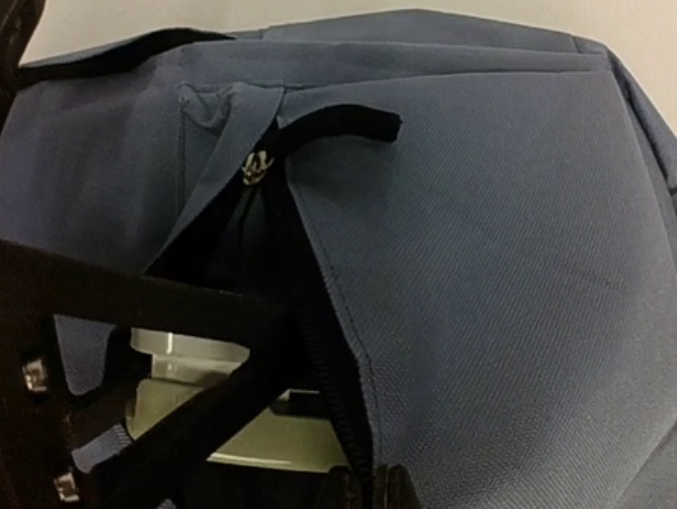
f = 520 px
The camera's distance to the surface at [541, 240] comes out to 15.9 centimeters.
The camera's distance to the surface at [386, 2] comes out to 32.2 centimeters.
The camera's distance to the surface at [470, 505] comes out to 12.2 centimeters.
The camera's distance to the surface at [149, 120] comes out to 20.8 centimeters.
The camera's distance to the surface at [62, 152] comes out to 20.9 centimeters.
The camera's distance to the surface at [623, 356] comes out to 15.0 centimeters.
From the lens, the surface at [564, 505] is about 12.9 centimeters away.
